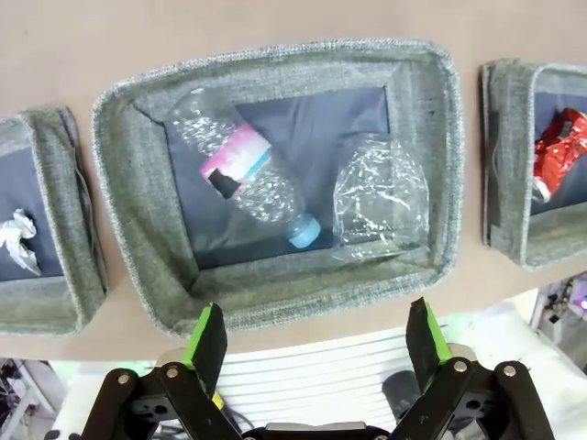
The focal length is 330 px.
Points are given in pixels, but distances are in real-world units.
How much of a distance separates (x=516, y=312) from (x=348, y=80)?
58.5 cm

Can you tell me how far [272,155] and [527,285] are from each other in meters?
0.421

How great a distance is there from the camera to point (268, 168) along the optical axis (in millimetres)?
273

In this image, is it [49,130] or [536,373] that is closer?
[49,130]

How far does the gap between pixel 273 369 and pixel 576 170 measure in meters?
0.610

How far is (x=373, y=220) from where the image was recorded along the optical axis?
31.0cm

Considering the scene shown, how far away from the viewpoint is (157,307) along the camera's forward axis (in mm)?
269

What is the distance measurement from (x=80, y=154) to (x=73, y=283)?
13.1cm

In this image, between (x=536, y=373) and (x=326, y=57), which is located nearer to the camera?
(x=326, y=57)

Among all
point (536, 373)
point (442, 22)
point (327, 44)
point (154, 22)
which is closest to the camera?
point (327, 44)

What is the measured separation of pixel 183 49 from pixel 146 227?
0.557 ft

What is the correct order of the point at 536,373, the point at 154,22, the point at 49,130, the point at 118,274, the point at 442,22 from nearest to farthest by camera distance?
the point at 49,130, the point at 154,22, the point at 442,22, the point at 118,274, the point at 536,373

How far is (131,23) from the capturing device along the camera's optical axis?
0.252 m

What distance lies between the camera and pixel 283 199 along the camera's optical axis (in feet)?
0.947

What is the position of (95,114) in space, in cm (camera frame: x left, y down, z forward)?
(14.2, -7.9, 19.7)

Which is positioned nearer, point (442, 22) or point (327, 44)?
point (327, 44)

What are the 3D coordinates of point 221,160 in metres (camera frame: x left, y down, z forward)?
(0.059, -0.051, 0.254)

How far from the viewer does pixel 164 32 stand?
10.26 inches

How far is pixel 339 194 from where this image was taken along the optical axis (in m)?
0.294

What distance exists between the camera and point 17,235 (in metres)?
0.277

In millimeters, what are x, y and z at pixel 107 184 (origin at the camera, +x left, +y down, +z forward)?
(139, -31, 217)

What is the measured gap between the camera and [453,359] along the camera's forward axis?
0.315 feet

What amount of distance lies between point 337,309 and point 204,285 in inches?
5.50
